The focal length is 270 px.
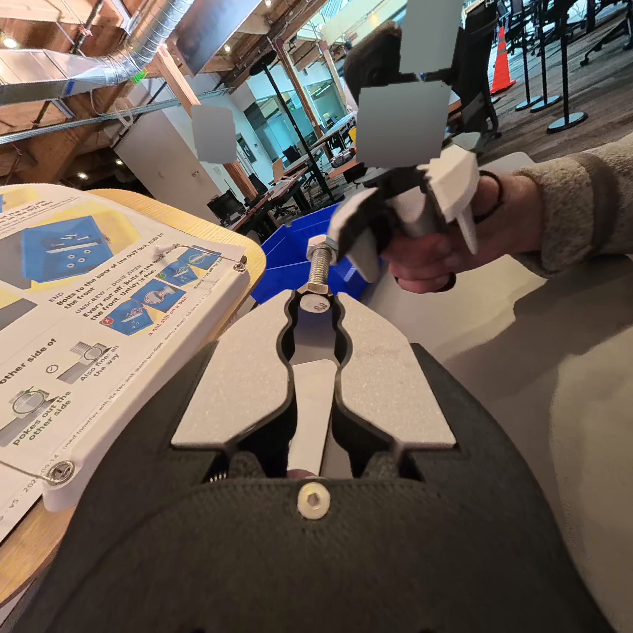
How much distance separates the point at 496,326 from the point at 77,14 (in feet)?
15.88

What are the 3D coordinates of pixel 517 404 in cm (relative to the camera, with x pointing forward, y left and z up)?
(21.4, -16.2, -7.1)

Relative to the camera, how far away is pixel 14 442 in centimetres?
15.6

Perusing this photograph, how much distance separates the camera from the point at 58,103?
3.87 m

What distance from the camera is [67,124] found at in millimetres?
3777

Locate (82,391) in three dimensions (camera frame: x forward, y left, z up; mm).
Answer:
(182, 160, -51)

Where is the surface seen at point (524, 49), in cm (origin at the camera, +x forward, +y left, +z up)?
(298.0, -233.2, 299.8)

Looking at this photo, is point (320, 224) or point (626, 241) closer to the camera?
point (626, 241)

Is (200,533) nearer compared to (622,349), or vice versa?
(200,533)

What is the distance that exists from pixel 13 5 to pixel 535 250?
443.9 cm

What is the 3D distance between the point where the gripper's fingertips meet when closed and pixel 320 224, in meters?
0.50

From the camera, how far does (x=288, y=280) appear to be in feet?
1.53

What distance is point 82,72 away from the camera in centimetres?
289.8

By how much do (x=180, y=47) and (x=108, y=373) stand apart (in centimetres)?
544.4

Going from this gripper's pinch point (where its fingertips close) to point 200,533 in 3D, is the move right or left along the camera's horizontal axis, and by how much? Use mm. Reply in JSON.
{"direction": "left", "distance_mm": 20}

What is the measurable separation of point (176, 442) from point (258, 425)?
19mm

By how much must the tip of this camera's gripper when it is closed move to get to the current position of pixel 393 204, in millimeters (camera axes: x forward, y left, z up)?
(73, -63, 80)

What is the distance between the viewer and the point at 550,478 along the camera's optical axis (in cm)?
17.4

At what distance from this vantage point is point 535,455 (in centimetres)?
18.6

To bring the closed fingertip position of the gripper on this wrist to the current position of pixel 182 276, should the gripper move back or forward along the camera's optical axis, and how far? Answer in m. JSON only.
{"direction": "forward", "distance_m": 0.123}

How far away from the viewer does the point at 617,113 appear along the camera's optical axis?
6.449 ft

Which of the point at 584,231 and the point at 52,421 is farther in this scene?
the point at 584,231

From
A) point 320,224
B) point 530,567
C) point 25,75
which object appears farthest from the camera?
point 25,75

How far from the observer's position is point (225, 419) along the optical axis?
6.8 centimetres

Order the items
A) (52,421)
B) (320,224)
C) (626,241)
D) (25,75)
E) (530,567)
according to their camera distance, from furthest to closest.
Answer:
1. (25,75)
2. (320,224)
3. (626,241)
4. (52,421)
5. (530,567)

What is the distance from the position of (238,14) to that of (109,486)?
16.535 feet

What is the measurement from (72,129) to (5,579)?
6.65m
